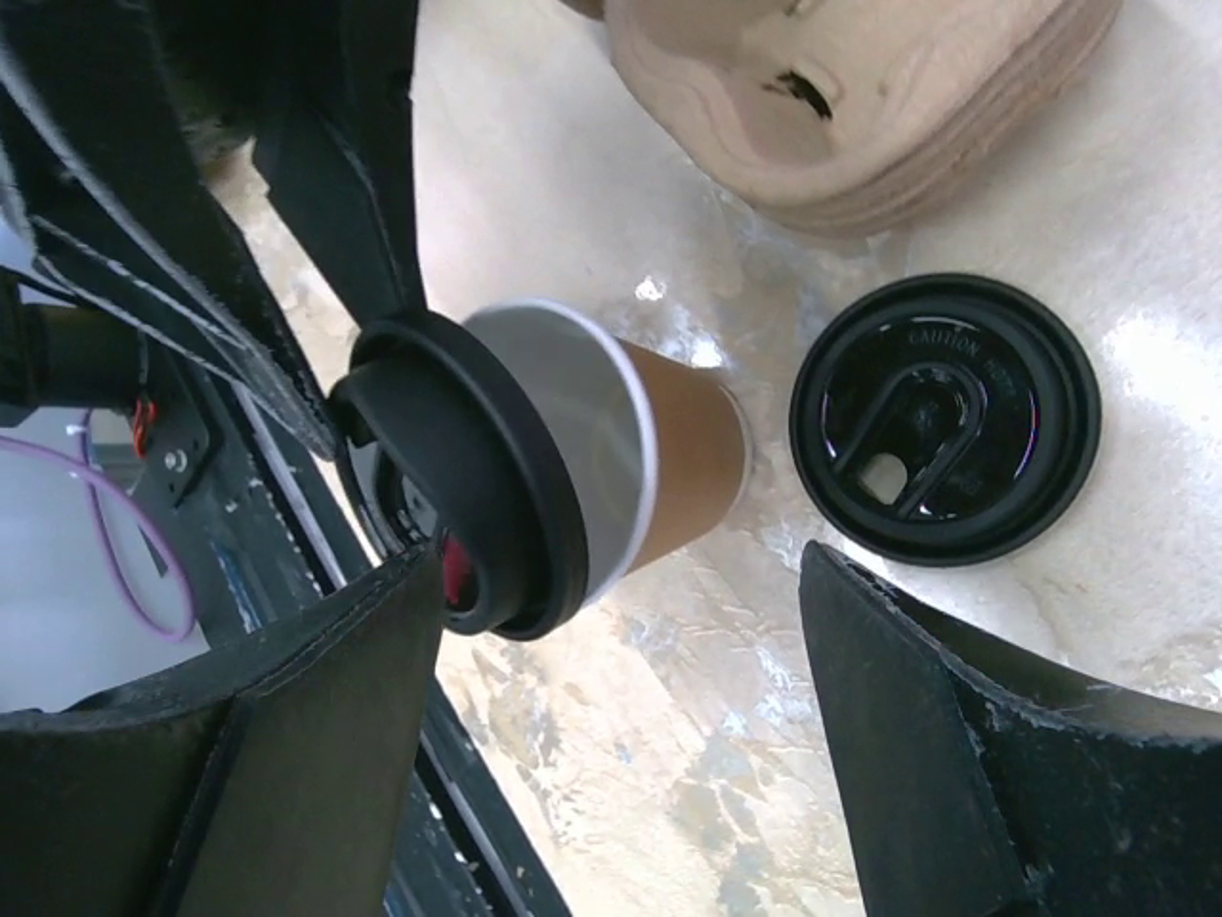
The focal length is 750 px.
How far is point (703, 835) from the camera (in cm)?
28.4
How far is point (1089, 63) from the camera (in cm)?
20.8
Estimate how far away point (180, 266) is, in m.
0.139
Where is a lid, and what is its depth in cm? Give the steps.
Pixel: (944, 411)
Endpoints: (817, 505), (1071, 335)
Size in pixels = √((1071 − 817)² + (505 − 335)²) = 306 px
Actual size ≈ 8.6 cm
Distance from the camera = focal length × actual size ÷ size in pixels = 750 × 8.6 ÷ 306 = 21.1 cm
